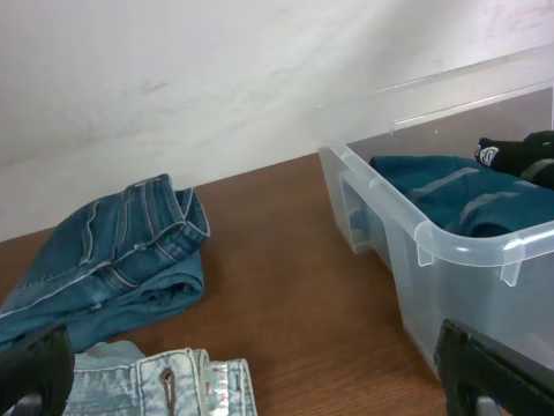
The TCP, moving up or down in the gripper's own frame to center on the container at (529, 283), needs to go 41 millimeters down.
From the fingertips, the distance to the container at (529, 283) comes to 161 millimeters.
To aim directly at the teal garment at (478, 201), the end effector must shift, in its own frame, down.
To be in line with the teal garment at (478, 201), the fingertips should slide 166 millimeters to the right.
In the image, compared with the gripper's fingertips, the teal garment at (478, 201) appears higher.
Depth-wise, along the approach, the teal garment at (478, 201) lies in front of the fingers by 183 millimeters.
